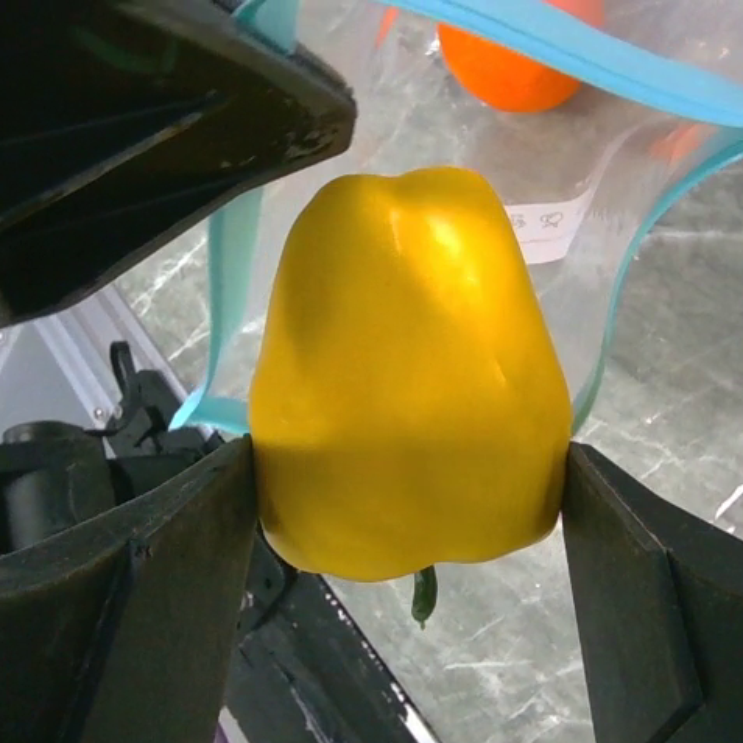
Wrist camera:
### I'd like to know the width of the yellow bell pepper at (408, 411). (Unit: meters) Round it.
0.06 meters wide.

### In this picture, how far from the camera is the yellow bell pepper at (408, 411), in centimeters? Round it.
Roughly 13 centimeters.

